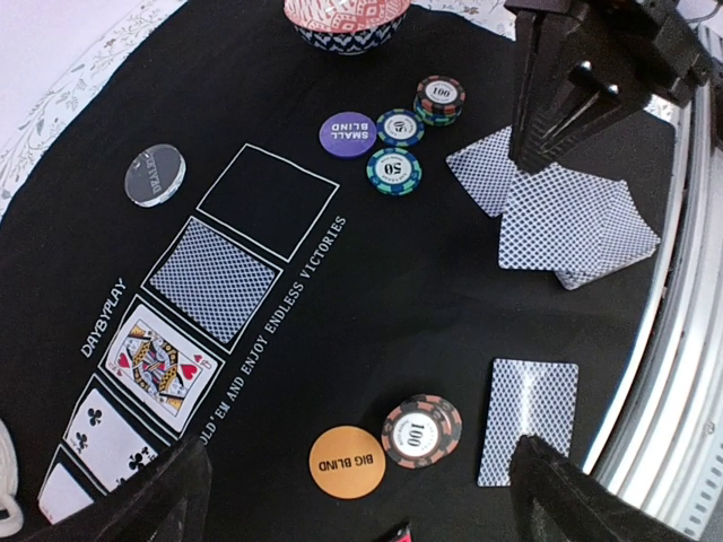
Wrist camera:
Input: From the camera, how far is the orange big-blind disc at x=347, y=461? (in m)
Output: Close to 0.223 m.
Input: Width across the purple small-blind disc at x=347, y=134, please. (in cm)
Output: About 4.7 cm.
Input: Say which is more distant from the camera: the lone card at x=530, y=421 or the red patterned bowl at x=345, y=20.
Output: Farther: the red patterned bowl
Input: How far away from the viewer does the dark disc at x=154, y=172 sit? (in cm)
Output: Estimated at 30.0 cm.
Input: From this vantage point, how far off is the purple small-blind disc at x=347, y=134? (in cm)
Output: I'd say 30.0 cm.
